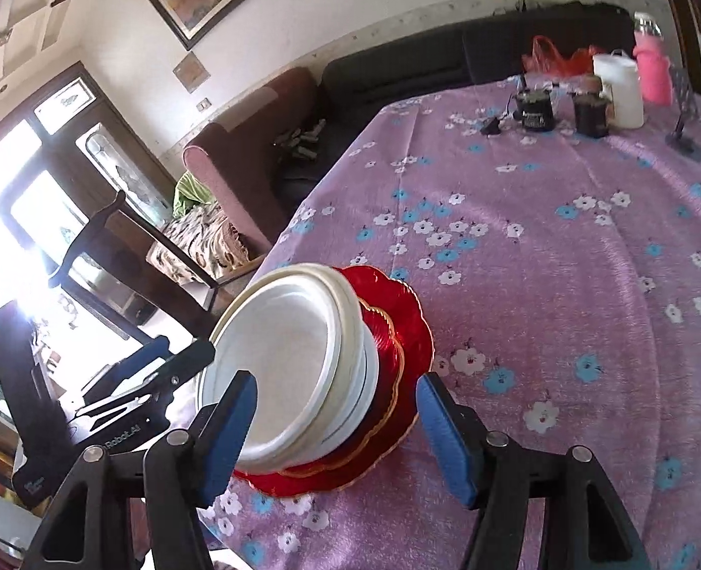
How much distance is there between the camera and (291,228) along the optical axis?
46.5 cm

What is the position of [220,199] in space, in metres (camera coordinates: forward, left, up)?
(1.363, 0.619, 0.416)

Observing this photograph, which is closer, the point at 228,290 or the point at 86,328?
the point at 228,290

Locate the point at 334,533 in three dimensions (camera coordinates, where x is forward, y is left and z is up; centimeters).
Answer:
(16.5, 0.9, -17.3)

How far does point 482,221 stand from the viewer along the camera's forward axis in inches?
12.18

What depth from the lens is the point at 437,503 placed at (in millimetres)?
160

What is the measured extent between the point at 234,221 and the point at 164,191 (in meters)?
2.034

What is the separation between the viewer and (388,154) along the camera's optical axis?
50.3 centimetres

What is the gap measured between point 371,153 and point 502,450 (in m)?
0.543

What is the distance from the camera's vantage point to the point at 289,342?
0.771 feet

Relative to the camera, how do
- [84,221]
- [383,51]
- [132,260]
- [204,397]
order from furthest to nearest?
[84,221] > [383,51] > [132,260] > [204,397]

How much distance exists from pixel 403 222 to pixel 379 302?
0.487 ft

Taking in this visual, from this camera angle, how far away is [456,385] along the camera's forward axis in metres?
0.214

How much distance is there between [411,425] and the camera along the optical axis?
0.166 m

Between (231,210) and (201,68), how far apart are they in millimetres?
1471

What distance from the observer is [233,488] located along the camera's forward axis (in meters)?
0.216

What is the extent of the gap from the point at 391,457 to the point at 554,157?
1.310 ft

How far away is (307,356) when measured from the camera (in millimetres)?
223

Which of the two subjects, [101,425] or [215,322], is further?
[215,322]

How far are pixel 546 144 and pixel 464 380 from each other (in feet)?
1.178

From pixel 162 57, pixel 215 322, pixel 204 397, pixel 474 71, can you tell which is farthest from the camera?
pixel 162 57

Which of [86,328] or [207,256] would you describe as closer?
[207,256]

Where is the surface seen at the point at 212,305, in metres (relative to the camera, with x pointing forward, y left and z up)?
(1.018, 0.485, -0.069)
